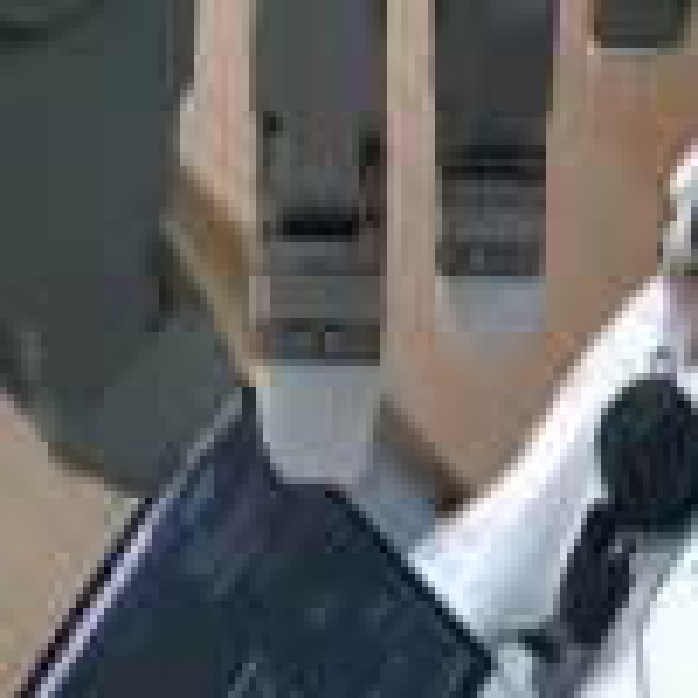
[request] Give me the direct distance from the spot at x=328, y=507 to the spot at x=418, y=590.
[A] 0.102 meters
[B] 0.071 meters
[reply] A
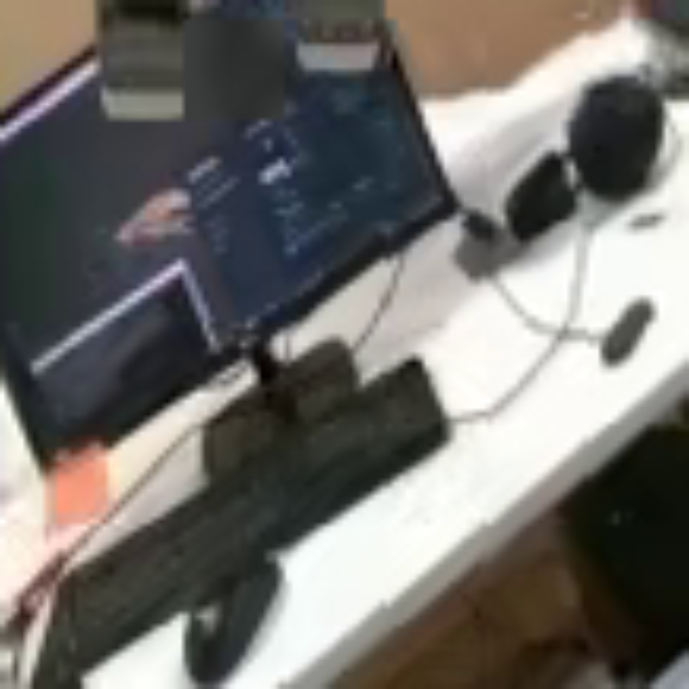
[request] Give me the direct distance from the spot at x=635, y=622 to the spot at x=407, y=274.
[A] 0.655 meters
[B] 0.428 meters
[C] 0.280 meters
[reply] B
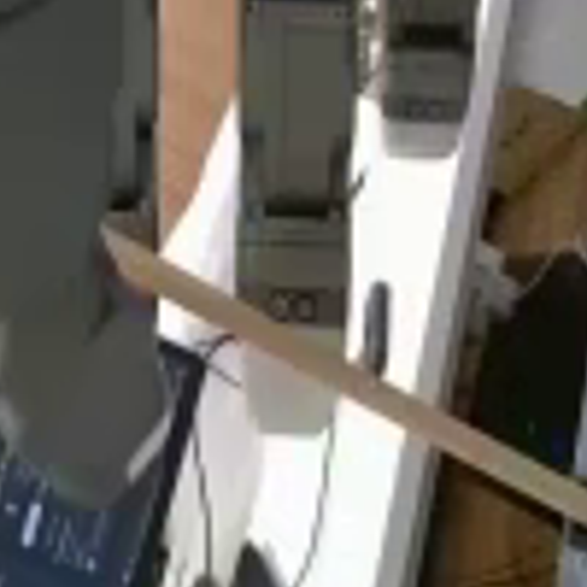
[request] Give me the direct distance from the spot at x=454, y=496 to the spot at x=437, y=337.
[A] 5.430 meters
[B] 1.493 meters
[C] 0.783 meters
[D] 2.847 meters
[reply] B
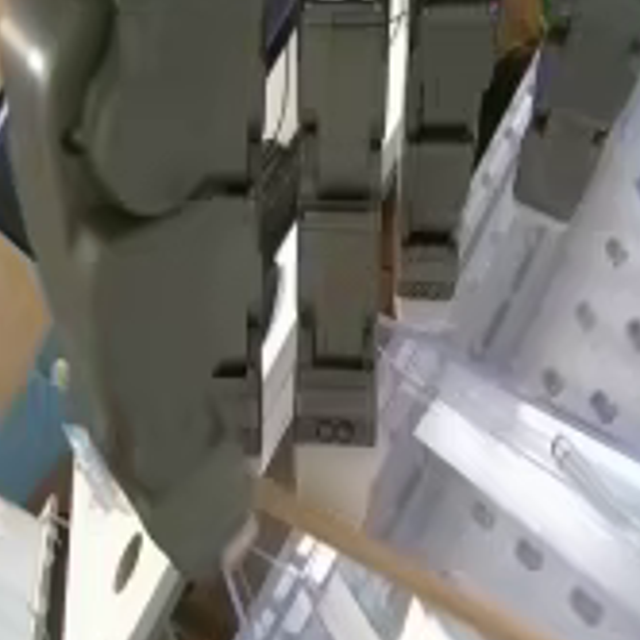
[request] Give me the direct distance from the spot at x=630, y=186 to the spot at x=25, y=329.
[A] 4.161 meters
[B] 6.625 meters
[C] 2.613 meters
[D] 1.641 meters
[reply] C
